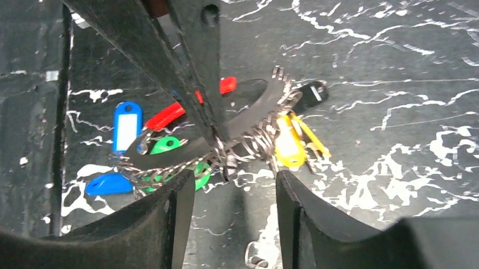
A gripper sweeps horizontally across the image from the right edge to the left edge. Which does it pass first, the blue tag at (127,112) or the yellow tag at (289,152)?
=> the yellow tag
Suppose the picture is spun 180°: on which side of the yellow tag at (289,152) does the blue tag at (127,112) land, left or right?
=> right
